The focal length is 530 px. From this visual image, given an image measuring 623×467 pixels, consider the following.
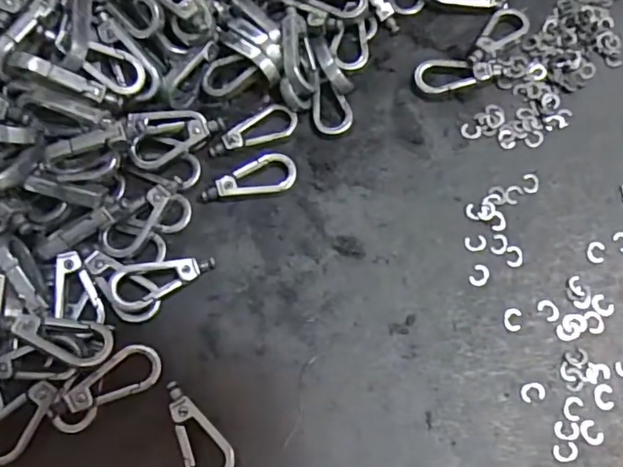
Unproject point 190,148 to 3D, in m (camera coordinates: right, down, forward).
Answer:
(-0.048, -0.034, 0.215)

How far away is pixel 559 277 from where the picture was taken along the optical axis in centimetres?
19.0

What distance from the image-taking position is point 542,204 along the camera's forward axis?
7.85 inches

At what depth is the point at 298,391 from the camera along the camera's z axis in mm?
187

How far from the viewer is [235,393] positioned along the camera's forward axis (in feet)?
0.619

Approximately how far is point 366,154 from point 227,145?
0.183 feet

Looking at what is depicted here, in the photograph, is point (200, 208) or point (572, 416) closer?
point (572, 416)

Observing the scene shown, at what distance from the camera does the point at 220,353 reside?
0.194 m

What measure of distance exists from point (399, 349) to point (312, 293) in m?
0.038

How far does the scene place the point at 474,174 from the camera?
20.5 centimetres

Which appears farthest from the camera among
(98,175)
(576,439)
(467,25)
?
(467,25)

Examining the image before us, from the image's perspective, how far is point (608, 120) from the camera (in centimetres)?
20.7

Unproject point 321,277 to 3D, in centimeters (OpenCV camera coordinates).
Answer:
(0.4, 1.6, 20.0)

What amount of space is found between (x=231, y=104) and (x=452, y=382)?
0.137 m

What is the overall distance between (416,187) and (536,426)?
0.096 meters

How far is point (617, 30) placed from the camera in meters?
0.219

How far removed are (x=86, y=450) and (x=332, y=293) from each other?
0.100 m

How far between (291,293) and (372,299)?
3.1 centimetres

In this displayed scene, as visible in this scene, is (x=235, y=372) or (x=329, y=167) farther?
(x=329, y=167)

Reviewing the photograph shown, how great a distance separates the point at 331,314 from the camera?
19.5cm

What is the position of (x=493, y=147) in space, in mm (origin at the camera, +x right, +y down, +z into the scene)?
(73, -35, 208)

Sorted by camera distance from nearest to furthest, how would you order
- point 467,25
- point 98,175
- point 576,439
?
point 576,439
point 98,175
point 467,25

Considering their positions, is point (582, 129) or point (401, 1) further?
point (401, 1)
